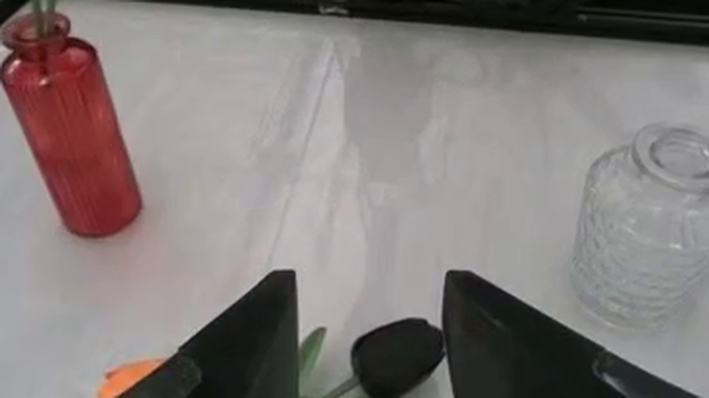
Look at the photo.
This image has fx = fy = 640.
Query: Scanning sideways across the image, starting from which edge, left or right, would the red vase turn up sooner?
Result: Left
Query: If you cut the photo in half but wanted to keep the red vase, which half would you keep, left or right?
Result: Left
